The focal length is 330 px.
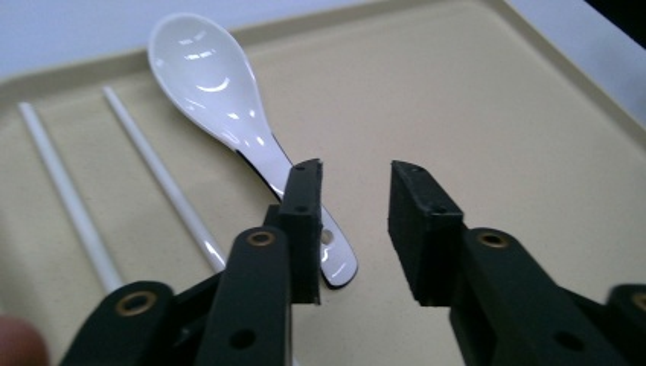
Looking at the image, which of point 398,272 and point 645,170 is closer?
point 398,272

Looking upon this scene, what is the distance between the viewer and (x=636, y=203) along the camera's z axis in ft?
0.752

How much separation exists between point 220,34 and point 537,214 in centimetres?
19.9

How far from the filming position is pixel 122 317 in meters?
0.053

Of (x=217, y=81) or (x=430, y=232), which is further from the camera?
(x=217, y=81)

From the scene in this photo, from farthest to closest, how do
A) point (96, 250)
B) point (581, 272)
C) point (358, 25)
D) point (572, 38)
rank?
1. point (572, 38)
2. point (358, 25)
3. point (581, 272)
4. point (96, 250)

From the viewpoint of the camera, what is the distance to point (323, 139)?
0.168m

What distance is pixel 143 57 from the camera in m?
0.146

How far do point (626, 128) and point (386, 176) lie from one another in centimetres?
23.7

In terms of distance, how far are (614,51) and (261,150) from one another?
1.376 ft

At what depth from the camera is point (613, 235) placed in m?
0.207

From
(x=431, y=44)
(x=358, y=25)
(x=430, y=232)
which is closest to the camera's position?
(x=430, y=232)

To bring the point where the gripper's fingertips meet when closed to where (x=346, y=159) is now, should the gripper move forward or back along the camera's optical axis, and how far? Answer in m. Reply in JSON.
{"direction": "forward", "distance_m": 0.056}

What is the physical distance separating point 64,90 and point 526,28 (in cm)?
33.9

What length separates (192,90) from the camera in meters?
0.144

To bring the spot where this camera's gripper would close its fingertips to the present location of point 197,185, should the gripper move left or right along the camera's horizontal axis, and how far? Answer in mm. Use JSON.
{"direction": "left", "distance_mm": 62}

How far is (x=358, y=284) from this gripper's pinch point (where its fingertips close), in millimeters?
49

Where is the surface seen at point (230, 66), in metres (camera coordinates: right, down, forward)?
(-0.043, -0.055, 0.154)

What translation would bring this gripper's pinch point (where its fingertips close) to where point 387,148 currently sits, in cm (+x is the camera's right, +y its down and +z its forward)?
(2.5, -2.1, 6.8)

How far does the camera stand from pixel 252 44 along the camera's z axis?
7.01 inches

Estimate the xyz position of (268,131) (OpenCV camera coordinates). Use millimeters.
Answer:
(-24, -23, 148)

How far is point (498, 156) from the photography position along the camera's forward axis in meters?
0.208

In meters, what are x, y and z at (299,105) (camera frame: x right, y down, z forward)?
(-0.012, -0.040, 0.173)

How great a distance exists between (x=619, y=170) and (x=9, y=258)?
0.348m

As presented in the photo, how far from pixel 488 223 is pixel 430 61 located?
0.120 metres

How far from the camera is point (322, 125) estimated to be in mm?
172

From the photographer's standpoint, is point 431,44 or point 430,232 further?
point 431,44
